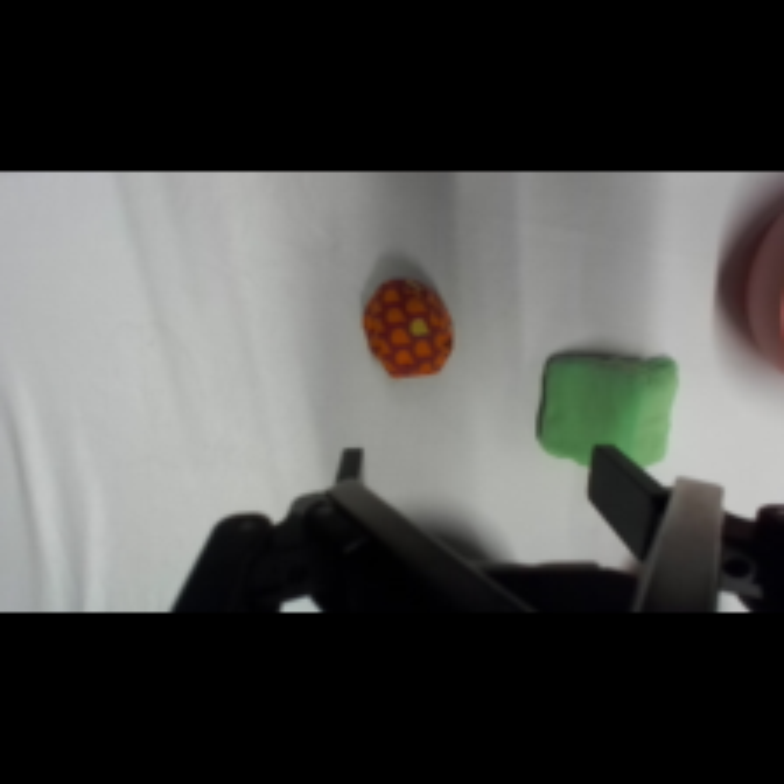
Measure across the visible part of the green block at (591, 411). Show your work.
Physical size ≈ 9.2 cm
Opposite edges: (544, 411), (670, 411)
Size in pixels = 670 - 544 = 126 px
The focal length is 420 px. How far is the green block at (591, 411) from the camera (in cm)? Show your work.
Depth = focal length * physical size / size in pixels = 420 * 9.2 / 126 = 30.7 cm
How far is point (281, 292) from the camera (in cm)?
31.7
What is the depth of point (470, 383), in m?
0.338
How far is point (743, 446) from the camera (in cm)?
35.2
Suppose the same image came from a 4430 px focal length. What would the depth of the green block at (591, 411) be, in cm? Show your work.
Depth = focal length * physical size / size in pixels = 4430 * 9.2 / 126 = 323.5 cm
